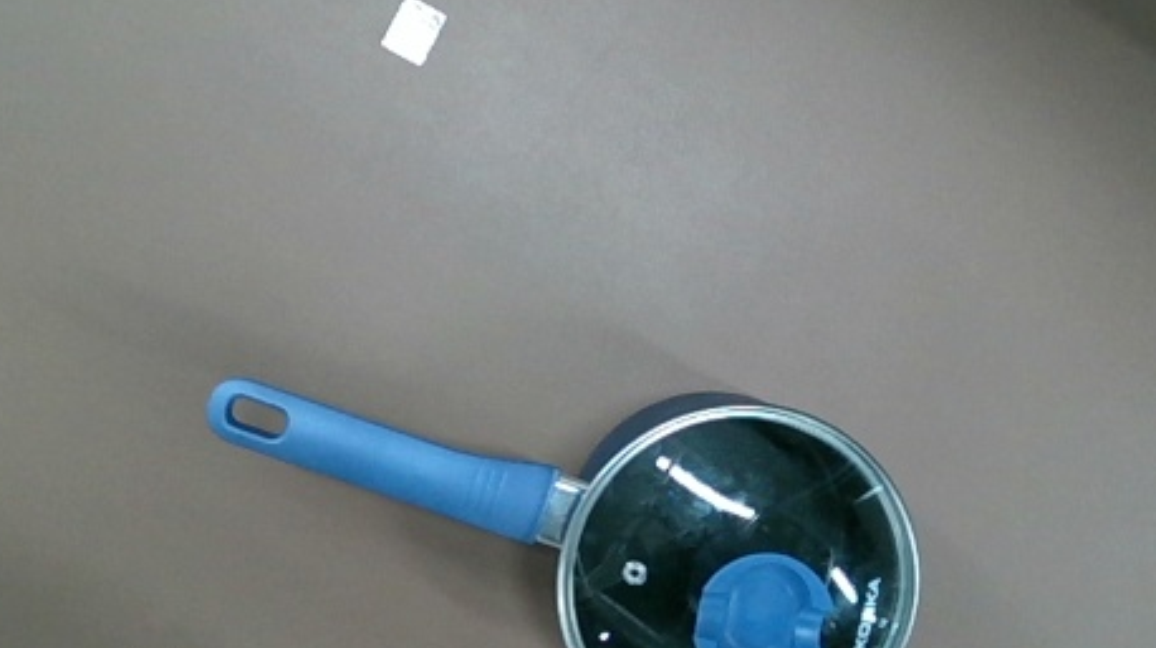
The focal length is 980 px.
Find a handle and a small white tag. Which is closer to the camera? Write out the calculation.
Handle: at (490, 492), depth ≈ 44.7 cm
Small white tag: at (417, 23), depth ≈ 52.1 cm
Depths: 44.7 < 52.1
Answer: handle
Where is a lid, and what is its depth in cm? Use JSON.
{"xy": [760, 515], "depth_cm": 48.8}
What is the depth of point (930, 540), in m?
0.546
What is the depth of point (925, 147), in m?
0.534
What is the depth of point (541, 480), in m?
0.459
